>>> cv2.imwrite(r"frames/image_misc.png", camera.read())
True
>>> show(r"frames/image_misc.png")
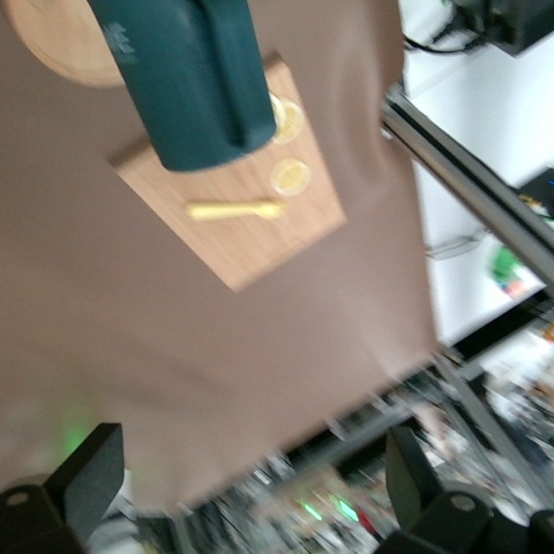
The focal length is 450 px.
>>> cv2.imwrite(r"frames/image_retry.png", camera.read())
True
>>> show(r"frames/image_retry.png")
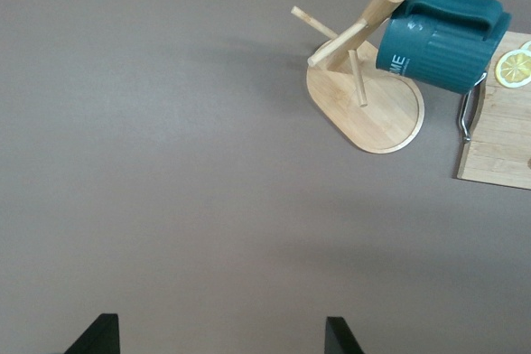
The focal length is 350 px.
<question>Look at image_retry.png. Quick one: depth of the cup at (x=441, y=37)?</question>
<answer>12.6 inches</answer>
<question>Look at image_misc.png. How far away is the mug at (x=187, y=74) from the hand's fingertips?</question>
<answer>6.9 inches</answer>
